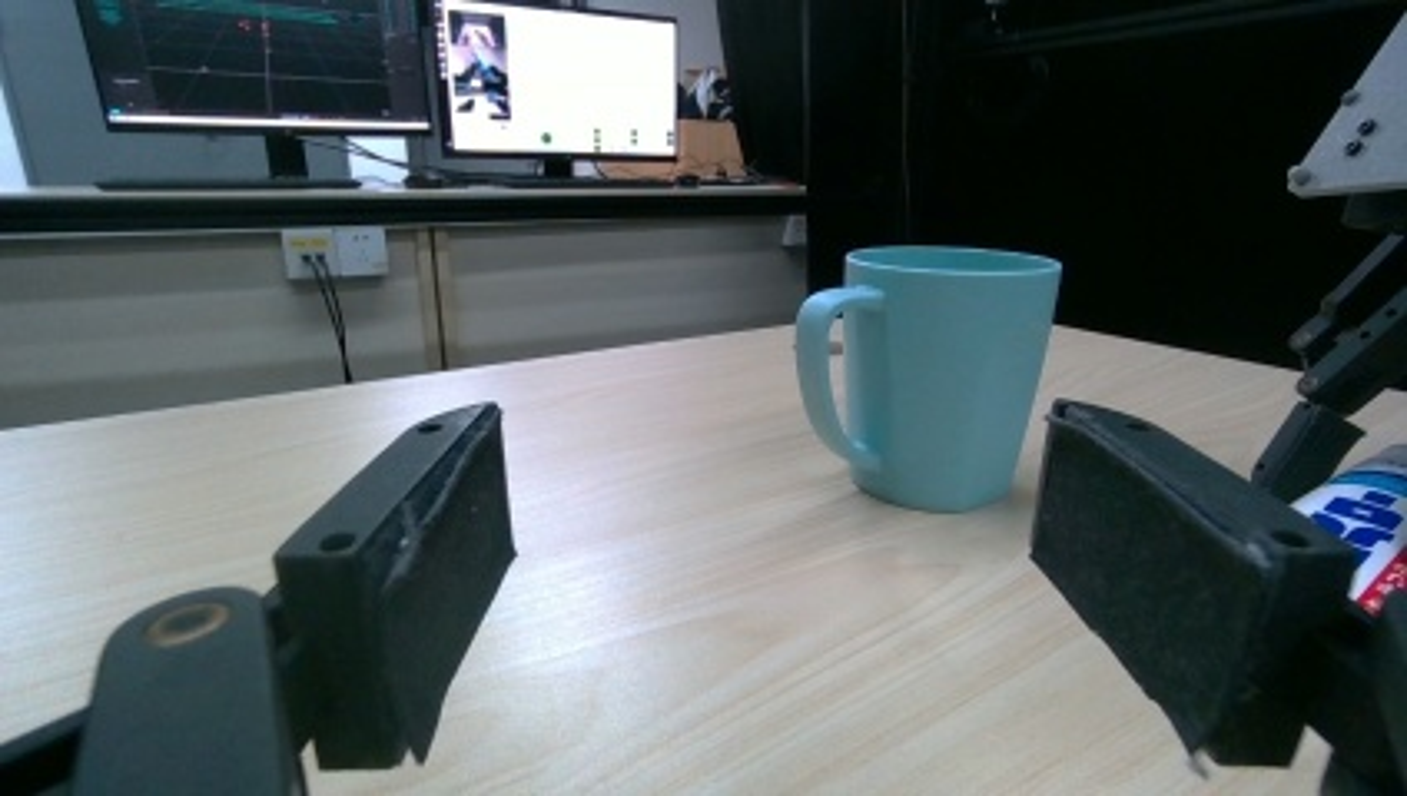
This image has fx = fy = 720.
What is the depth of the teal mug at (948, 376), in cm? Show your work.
Real span ≈ 9.8 cm
Endpoints: (798, 352), (1033, 391)
Span in pixels = √((1033 - 798)² + (391 - 352)²) = 238 px
Distance from the camera = focal length · real span / span in pixels = 720 · 9.8 / 238 = 29.6 cm
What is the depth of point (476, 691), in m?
0.19
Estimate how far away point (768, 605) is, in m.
0.23
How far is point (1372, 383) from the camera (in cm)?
25.9
